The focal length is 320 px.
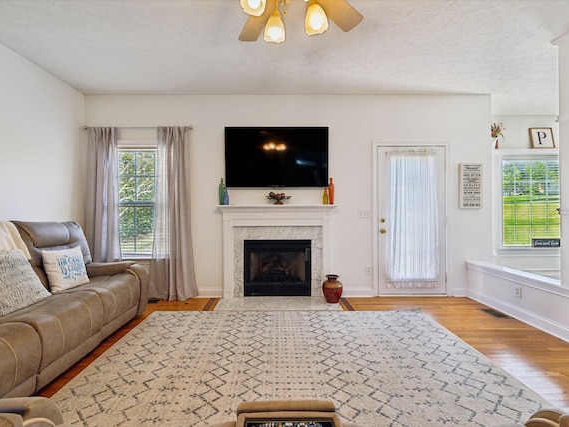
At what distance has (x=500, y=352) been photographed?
2.74 m

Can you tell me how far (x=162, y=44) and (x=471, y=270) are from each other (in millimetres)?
4660

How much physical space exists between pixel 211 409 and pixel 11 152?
10.3 ft

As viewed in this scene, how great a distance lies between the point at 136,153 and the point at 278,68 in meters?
2.30

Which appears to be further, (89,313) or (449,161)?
(449,161)

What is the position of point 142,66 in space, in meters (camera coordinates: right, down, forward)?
(-1.58, -1.63, 3.45)

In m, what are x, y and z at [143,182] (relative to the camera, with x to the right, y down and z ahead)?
(-1.98, -0.44, 4.37)

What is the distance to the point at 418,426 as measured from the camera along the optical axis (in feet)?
5.75

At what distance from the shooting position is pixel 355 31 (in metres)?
2.87

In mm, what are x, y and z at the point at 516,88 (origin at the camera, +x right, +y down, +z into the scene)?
(3008, -1626, 4264)

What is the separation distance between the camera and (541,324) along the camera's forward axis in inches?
129

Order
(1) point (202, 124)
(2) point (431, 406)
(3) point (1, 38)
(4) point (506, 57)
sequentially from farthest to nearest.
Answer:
(1) point (202, 124) → (4) point (506, 57) → (3) point (1, 38) → (2) point (431, 406)

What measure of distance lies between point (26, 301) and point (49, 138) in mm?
2222

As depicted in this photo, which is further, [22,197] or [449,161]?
[449,161]

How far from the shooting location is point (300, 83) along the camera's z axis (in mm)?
4028

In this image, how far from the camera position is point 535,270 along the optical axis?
5.15m

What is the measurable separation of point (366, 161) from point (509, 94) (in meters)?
2.12

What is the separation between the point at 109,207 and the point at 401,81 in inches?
163

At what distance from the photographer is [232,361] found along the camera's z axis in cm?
247

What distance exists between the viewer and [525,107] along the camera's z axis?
16.3 ft

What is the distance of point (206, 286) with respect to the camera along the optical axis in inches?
172

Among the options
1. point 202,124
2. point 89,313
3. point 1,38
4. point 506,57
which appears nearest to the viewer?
point 89,313
